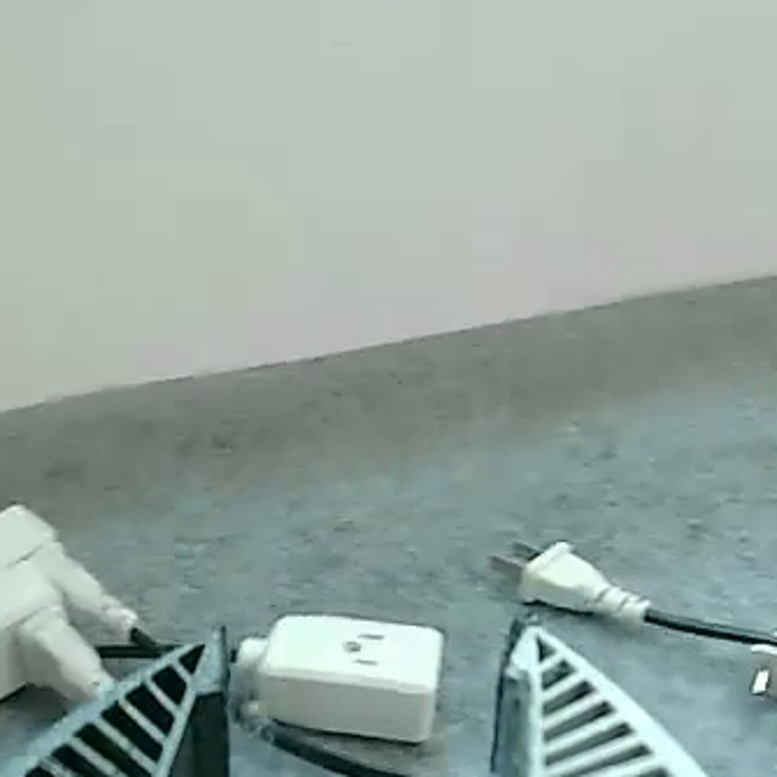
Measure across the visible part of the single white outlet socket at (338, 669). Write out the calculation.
True size ~ 3.5 cm
Edge pixels: (331, 733), (345, 617)
Size in pixels = sqrt((345 - 331)**2 + (733 - 617)**2) = 117 px
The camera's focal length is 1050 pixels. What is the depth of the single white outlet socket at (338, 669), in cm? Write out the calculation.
Distance = focal length * true size / size in pixels = 1050 * 3.5 / 117 = 31.4 cm
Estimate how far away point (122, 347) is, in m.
0.508
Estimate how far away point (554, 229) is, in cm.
57.5
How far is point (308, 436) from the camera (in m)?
0.466
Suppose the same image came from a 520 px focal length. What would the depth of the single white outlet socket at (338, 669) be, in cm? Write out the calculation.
Distance = focal length * true size / size in pixels = 520 * 3.5 / 117 = 15.6 cm
